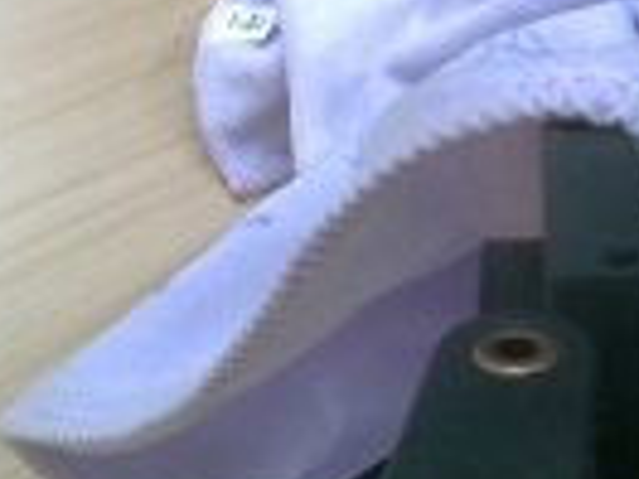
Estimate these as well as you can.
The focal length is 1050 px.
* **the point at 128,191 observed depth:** 13.7 in
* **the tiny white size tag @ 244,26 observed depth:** 14.4 in
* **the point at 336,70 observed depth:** 13.0 in
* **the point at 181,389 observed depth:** 5.7 in
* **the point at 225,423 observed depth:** 5.9 in
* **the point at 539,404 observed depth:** 2.6 in
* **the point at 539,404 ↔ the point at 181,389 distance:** 3.4 in
